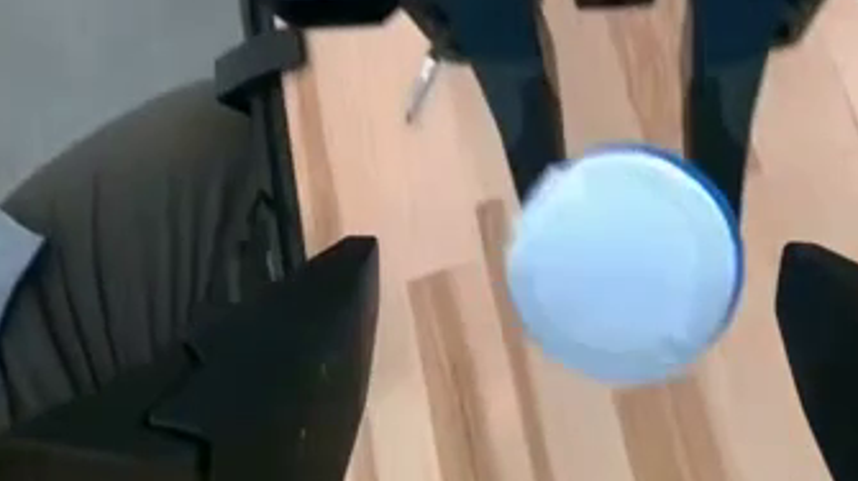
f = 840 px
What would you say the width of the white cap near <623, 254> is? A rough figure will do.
0.03m or so.
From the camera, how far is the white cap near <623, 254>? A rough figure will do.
Roughly 0.10m from the viewpoint.
